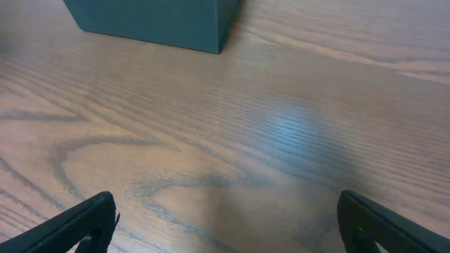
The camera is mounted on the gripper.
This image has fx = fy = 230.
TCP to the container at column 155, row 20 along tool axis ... 22.1cm
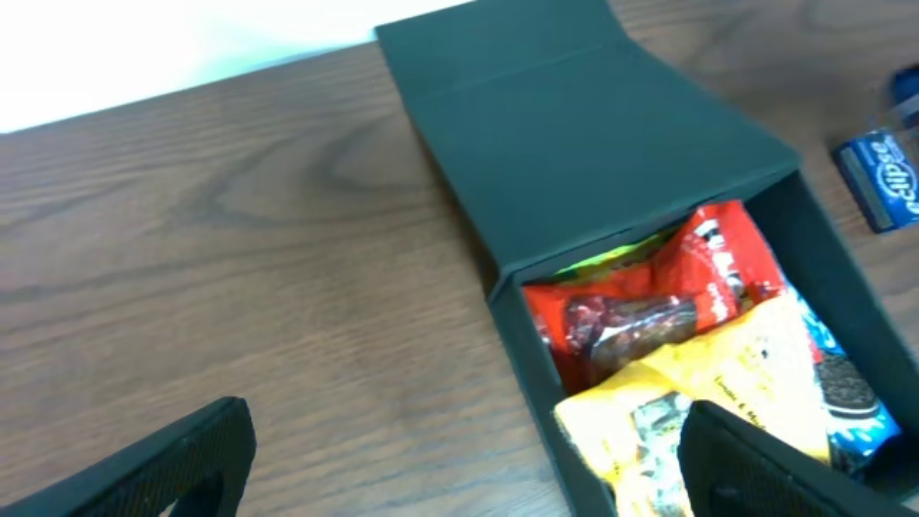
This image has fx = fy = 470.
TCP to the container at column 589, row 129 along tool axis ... 25.4cm
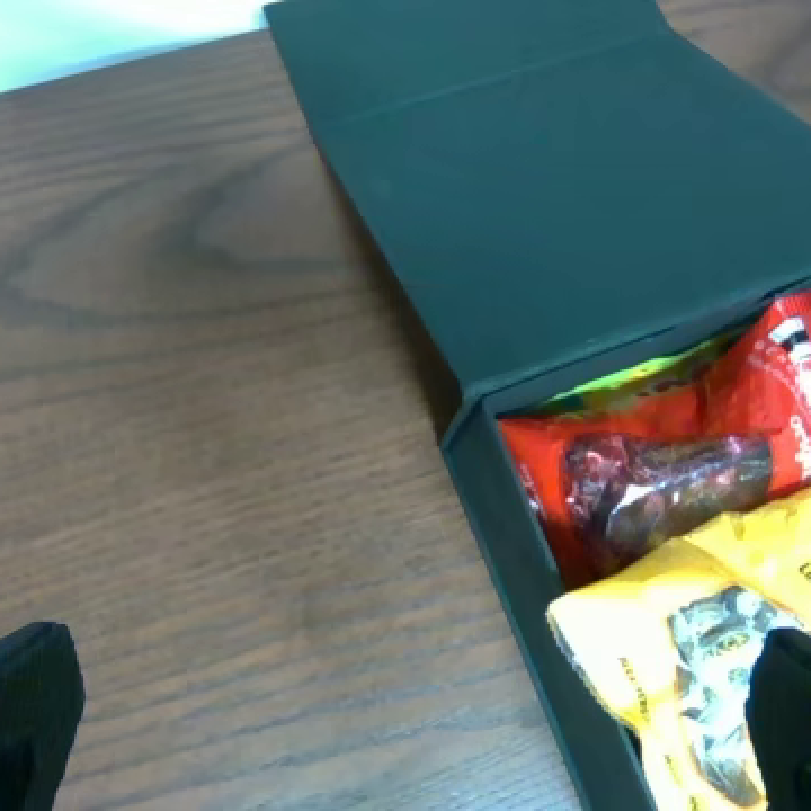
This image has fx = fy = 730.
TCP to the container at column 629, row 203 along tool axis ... 23.3cm
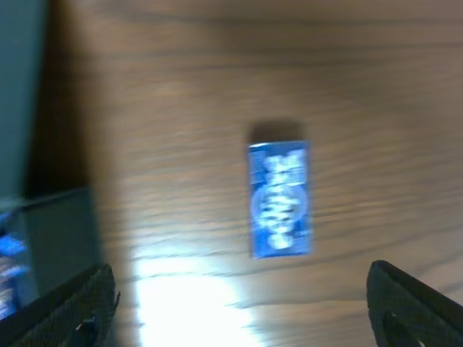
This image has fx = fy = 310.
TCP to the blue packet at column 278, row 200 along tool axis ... 10.9cm
